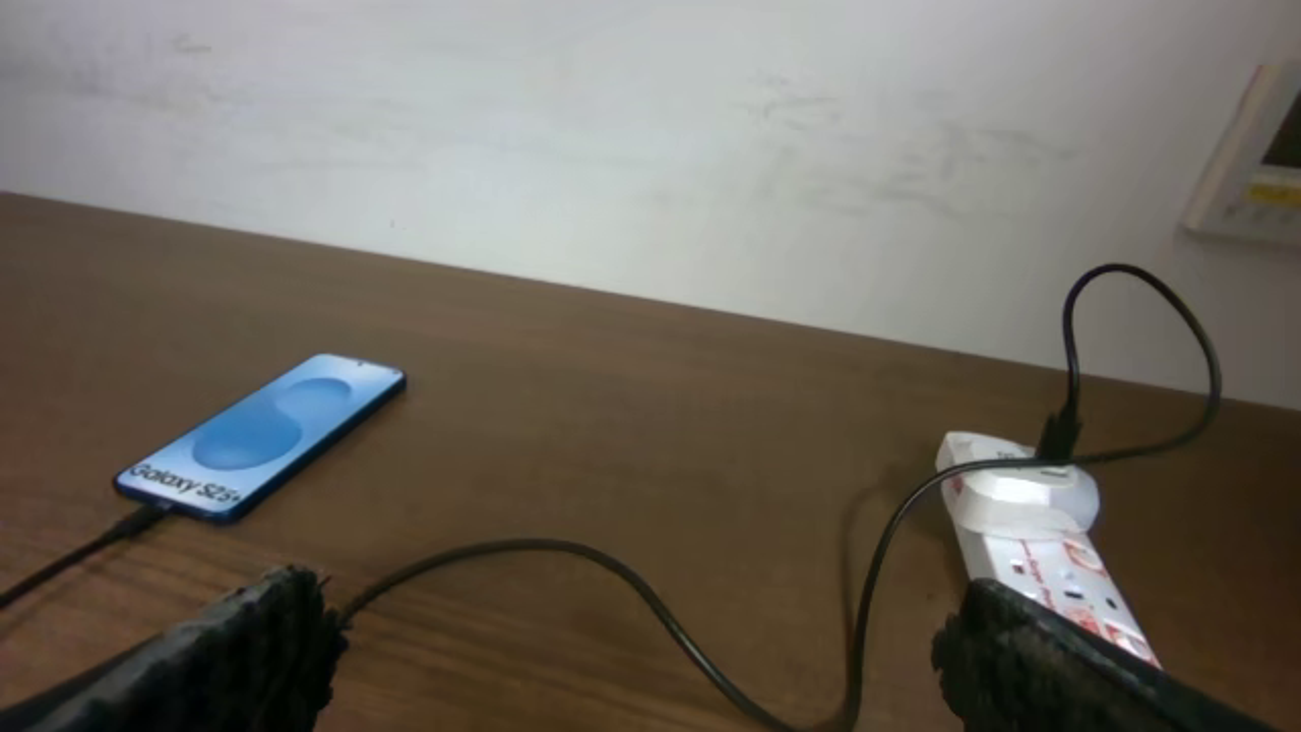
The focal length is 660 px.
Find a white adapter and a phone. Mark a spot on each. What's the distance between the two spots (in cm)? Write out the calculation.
White adapter: at (1023, 509), depth ≈ 34.0 cm
Phone: at (228, 464), depth ≈ 35.7 cm
Difference in the image plane ≈ 42.4 cm
Depth difference = 35.7 − 34.0 = 1.7 cm
Distance = √(difference in the image plane² + depth difference²) = √(42.4² + 1.7²) = 42.4 cm
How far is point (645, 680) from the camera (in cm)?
27.9
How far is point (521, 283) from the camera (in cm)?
64.3
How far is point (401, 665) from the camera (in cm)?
27.2
